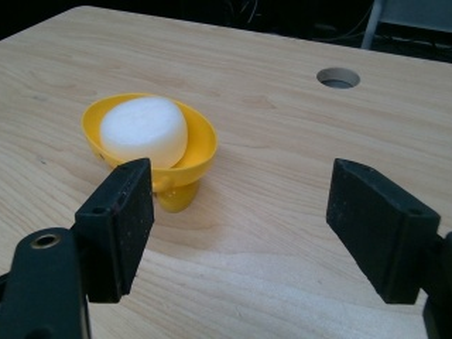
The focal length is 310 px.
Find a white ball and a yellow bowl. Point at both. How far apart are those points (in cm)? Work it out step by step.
White ball: at (144, 125), depth ~ 22.6 cm
Yellow bowl: at (175, 180), depth ~ 21.1 cm
Difference in the image plane ~ 4.7 cm
Depth difference = 22.6 - 21.1 = 1.5 cm
Total distance = sqrt(difference in the image plane**2 + depth difference**2) = sqrt(4.7**2 + 1.5**2) = 4.9 cm
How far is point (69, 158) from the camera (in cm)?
30.2
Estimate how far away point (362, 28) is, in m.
1.686
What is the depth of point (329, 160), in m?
0.274
